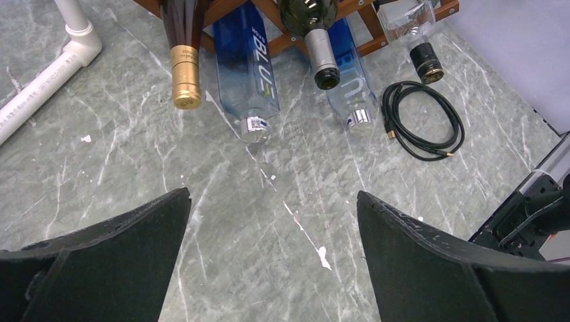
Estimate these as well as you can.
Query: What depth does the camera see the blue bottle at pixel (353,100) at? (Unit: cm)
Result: 39.8 cm
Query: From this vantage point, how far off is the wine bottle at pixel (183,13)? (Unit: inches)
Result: 12.5 in
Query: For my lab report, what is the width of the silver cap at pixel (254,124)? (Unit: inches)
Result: 1.2 in
